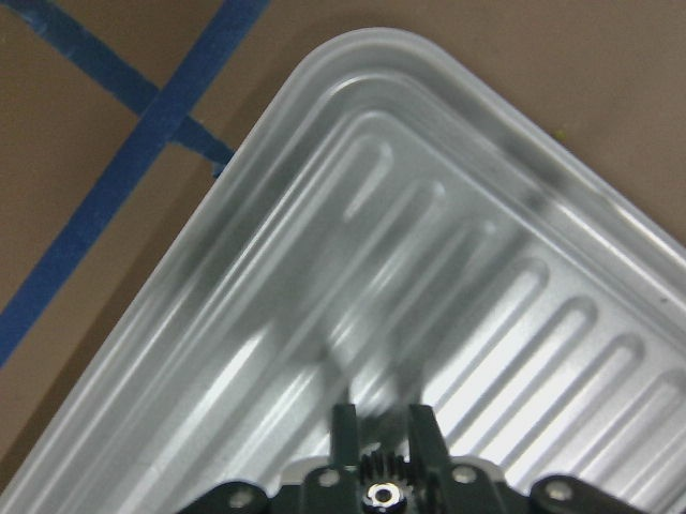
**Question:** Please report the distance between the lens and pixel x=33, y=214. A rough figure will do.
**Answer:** 15 centimetres

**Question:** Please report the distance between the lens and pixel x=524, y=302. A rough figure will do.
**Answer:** 15 centimetres

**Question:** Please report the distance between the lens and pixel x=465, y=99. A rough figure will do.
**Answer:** 14 centimetres

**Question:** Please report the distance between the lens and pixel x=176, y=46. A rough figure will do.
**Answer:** 14 centimetres

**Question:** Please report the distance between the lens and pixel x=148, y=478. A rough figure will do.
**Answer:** 16 centimetres

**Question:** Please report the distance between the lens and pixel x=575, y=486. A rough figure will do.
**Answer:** 10 centimetres

